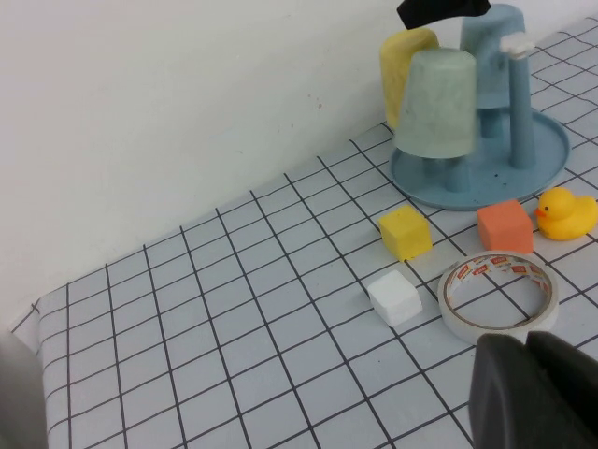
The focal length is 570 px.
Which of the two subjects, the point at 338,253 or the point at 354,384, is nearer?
the point at 354,384

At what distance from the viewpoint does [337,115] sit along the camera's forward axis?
708 mm

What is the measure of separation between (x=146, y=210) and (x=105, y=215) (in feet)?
0.149

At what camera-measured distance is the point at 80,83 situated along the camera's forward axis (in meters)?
0.568

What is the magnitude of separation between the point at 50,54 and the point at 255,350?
33.9 cm

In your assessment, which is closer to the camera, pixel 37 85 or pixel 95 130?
pixel 37 85

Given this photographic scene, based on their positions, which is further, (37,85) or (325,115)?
(325,115)

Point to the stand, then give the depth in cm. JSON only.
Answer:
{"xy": [552, 160], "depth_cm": 59.1}

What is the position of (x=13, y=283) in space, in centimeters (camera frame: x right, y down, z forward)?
(-32.1, 6.1, 64.2)

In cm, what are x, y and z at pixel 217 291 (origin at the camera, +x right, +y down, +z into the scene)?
(-8.5, 6.3, 58.1)

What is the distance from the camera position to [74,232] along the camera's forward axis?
2.106ft

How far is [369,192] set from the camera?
63.9cm

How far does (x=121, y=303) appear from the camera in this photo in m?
0.609

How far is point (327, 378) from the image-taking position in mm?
462

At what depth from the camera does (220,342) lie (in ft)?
1.723

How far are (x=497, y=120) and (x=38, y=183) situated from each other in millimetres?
499

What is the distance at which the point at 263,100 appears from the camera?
0.656 m

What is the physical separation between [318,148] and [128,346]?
1.088 ft
